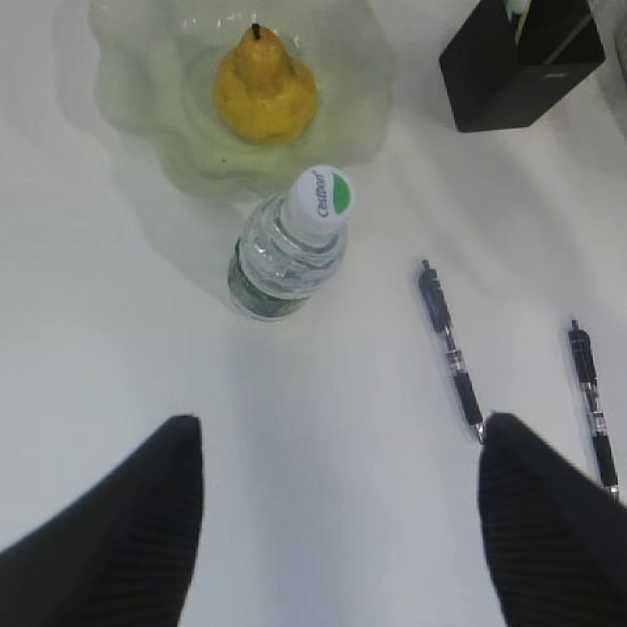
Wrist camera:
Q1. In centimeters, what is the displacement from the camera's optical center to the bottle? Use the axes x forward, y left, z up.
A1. (33.8, 2.1, 2.3)

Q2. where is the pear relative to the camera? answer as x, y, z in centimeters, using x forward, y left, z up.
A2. (44.4, 4.6, 13.9)

